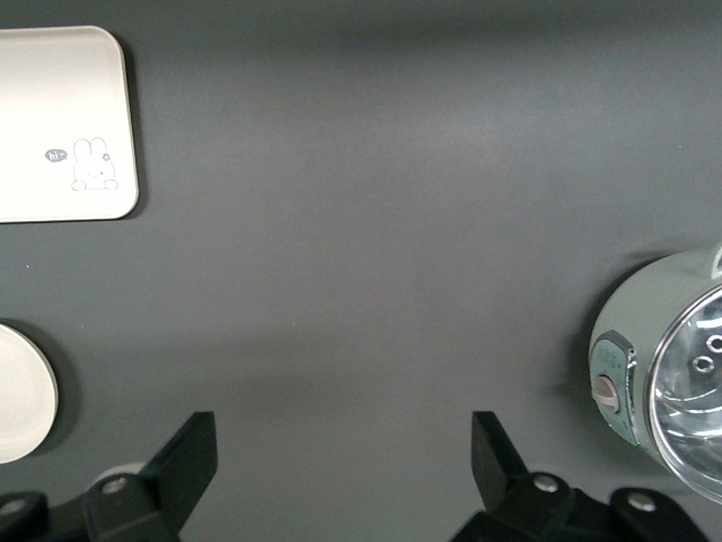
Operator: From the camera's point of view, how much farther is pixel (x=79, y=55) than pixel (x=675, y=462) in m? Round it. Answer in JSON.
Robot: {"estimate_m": 0.09}
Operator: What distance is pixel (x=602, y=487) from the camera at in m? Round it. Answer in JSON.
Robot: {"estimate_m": 0.58}
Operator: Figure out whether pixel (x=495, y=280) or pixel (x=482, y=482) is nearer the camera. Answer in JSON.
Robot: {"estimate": "pixel (x=482, y=482)"}
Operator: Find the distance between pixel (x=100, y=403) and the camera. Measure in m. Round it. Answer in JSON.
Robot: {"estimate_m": 0.59}
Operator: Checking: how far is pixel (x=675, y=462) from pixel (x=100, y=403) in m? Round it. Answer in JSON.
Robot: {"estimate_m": 0.68}
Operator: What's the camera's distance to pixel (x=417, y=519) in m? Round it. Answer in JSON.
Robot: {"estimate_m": 0.59}
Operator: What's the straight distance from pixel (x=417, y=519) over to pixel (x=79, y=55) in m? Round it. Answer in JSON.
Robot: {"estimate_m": 0.73}
